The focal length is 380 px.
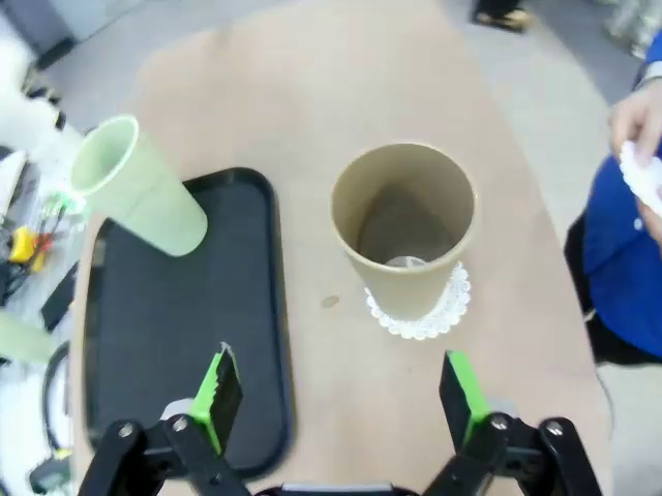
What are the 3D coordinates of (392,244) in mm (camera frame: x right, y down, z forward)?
(49, -12, 325)

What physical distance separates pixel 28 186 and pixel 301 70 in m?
0.884

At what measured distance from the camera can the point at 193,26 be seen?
2.282 m

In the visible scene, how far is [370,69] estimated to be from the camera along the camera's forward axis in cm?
47.0

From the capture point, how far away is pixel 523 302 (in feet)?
1.043

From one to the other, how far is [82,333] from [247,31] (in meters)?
0.560

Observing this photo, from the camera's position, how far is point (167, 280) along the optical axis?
396 mm

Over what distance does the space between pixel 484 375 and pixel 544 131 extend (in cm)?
146.4

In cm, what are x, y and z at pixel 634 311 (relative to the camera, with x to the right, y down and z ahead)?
(38.8, 6.9, 37.5)

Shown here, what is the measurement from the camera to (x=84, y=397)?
1.155 ft

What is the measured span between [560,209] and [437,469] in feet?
4.178

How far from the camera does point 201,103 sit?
0.510m

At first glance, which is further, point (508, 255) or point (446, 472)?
point (508, 255)

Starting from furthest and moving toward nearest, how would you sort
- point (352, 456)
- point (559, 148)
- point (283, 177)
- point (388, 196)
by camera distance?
point (559, 148), point (283, 177), point (352, 456), point (388, 196)

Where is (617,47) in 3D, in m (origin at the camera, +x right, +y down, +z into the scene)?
(1.673, -1.261, 1.517)

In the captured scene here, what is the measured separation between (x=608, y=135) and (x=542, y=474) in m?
1.797

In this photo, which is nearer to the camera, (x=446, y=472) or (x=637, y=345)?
(x=446, y=472)

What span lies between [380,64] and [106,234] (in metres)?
0.440

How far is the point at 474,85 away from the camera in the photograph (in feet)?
1.409

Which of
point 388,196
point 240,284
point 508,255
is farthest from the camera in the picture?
point 240,284

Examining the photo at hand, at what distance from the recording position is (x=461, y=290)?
1.093ft

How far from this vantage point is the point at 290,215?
1.313 feet

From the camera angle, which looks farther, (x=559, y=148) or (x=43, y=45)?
(x=43, y=45)
